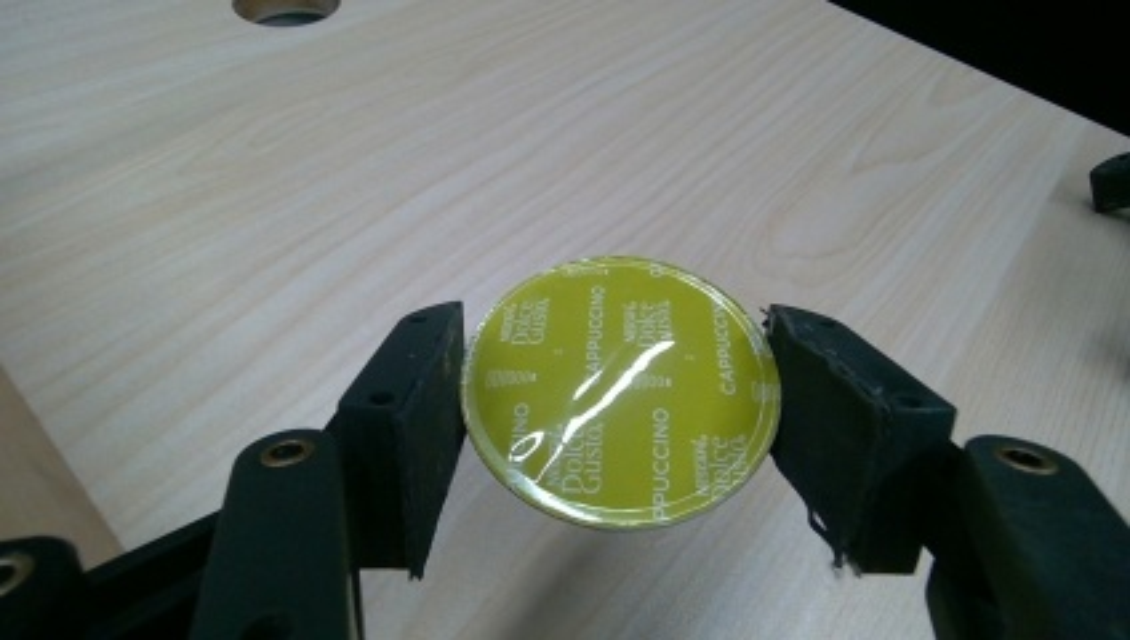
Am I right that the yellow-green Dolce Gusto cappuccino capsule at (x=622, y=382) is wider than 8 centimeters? nope
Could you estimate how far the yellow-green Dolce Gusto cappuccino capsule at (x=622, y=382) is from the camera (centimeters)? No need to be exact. 8 centimeters
